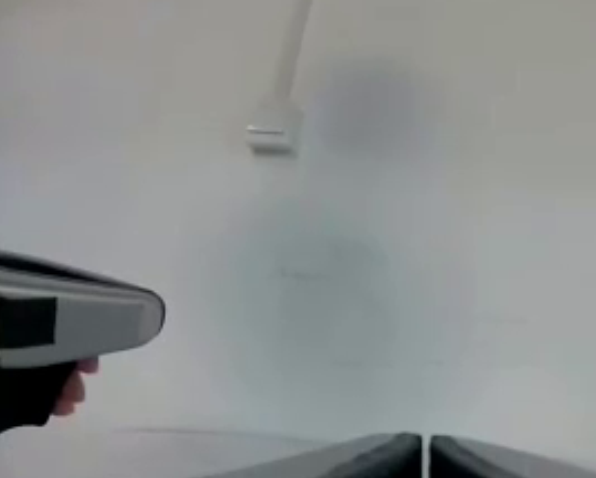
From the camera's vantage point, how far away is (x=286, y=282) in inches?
24.87

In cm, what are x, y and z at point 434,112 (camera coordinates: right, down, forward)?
(24.2, -24.6, 58.5)

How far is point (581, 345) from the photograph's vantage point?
46.8cm

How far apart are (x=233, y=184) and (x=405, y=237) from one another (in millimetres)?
341

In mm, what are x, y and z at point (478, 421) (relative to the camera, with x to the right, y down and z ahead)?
(320, 349, 513)

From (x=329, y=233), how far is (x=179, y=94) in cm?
44.2

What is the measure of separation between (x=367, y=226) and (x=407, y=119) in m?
0.218

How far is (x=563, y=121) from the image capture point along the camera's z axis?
513 millimetres

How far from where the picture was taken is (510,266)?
1.716 ft

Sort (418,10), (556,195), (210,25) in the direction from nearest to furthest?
1. (556,195)
2. (418,10)
3. (210,25)

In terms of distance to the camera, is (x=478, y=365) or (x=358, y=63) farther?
(x=358, y=63)

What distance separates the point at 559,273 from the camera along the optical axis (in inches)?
19.45

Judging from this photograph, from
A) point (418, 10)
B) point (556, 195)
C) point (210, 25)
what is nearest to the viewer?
point (556, 195)

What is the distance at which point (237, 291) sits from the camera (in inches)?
25.81

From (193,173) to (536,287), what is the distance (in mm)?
703

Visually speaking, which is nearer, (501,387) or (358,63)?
(501,387)

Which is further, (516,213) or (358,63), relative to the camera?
(358,63)

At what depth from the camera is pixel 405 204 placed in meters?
0.585

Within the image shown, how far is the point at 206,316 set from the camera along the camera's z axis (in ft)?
2.196

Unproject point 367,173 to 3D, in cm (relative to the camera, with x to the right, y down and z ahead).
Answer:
(12.1, -12.2, 60.8)

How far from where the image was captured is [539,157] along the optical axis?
52.2 cm

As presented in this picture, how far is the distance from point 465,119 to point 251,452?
73.3cm

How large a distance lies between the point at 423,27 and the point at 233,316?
26.79 inches
